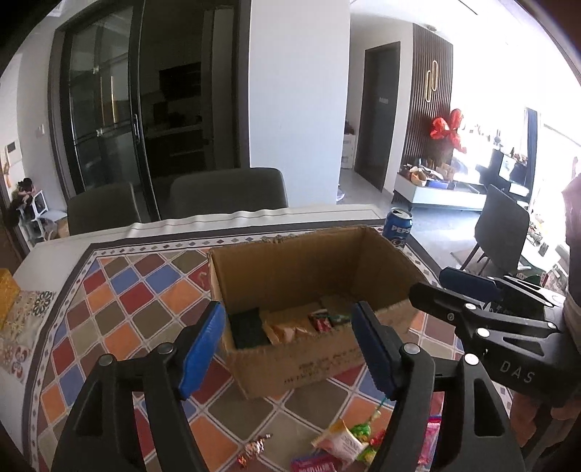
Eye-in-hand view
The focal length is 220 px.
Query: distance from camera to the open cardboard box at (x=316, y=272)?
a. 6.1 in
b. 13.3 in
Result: b
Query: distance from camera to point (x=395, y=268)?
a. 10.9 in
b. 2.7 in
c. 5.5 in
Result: a
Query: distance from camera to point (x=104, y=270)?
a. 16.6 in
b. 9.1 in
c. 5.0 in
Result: a
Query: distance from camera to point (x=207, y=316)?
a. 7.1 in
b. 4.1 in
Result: b
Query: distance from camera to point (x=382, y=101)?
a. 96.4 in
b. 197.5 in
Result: a
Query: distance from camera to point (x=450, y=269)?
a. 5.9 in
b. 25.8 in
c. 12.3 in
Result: a
